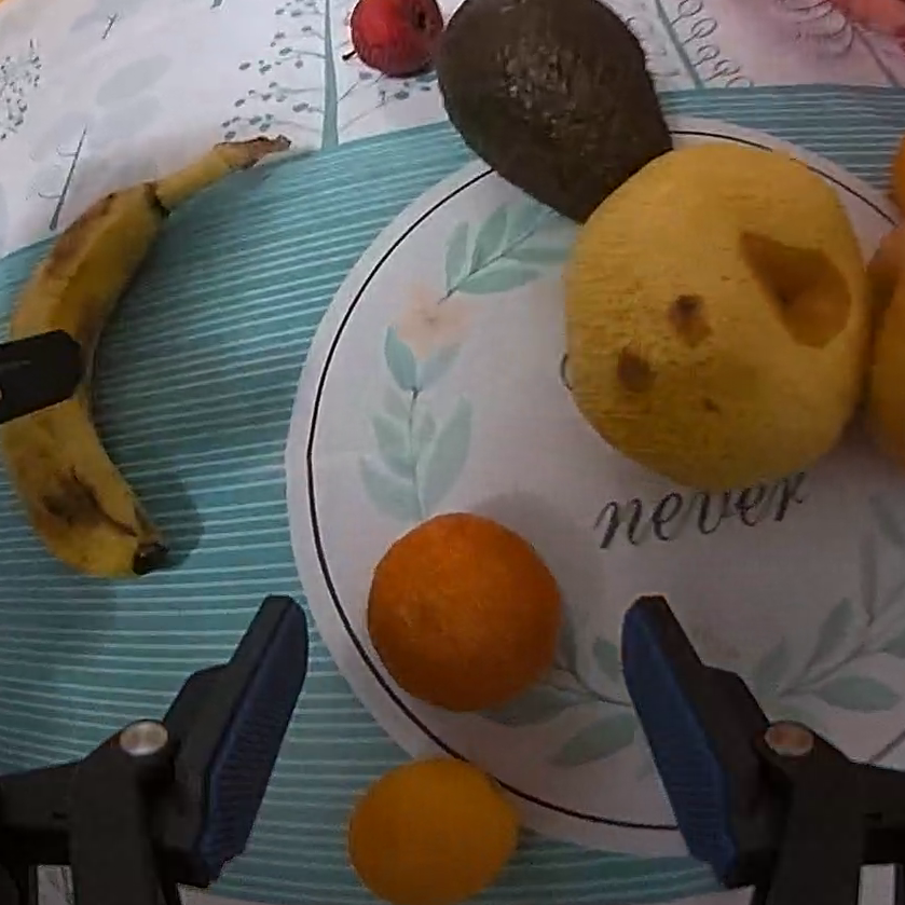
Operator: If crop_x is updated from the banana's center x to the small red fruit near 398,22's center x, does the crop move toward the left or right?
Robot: right
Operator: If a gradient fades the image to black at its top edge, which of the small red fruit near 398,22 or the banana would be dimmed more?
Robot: the small red fruit
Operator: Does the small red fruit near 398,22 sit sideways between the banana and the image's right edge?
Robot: yes
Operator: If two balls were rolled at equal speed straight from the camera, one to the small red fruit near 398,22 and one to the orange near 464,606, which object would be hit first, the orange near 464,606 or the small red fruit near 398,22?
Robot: the orange
